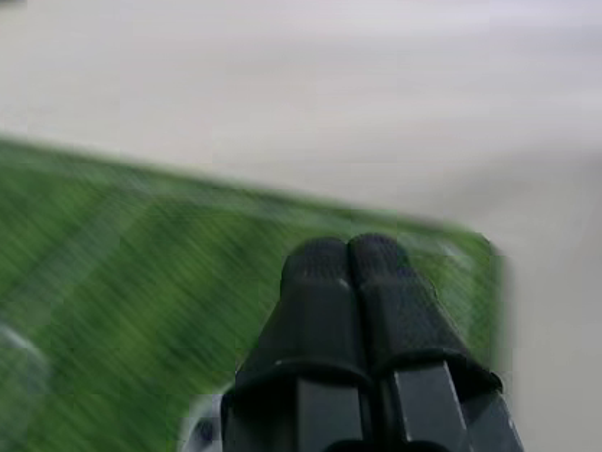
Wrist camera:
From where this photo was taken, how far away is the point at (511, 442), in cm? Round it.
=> 6 centimeters
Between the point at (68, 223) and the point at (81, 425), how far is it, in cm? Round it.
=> 8 centimeters
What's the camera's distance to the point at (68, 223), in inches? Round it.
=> 7 inches
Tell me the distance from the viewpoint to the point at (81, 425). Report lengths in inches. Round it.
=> 5 inches
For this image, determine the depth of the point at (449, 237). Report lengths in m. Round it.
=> 0.18 meters
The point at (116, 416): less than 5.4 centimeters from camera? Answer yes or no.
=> No
